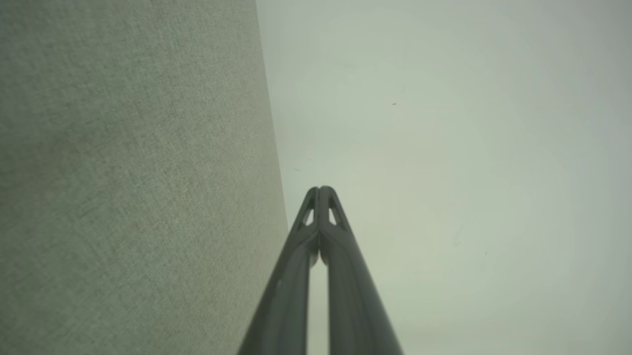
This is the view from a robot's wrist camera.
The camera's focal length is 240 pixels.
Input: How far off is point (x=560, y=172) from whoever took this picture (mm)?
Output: 480 mm
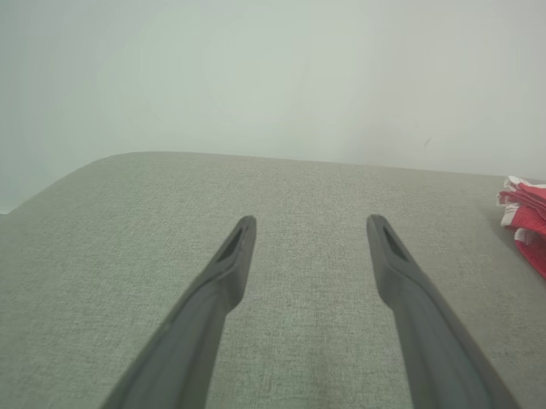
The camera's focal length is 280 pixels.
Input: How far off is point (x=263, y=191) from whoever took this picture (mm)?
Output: 338 mm
